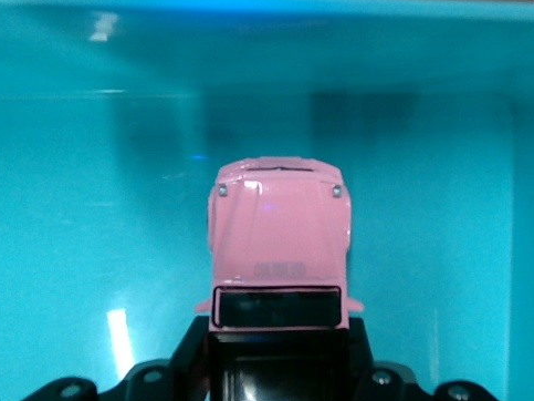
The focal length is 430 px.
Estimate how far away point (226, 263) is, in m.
0.141
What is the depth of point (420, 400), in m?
0.112
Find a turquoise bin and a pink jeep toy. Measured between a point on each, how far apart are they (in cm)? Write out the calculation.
Turquoise bin: pixel (489, 130), depth ≈ 23.4 cm
Pink jeep toy: pixel (278, 209), depth ≈ 14.5 cm
Gap in the image plane ≈ 11.6 cm
Depth gap = 23.4 − 14.5 = 8.9 cm
Straight-line distance = √(gap in the image plane² + depth gap²) = √(11.6² + 8.9²) = 14.6 cm
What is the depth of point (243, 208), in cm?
14.3
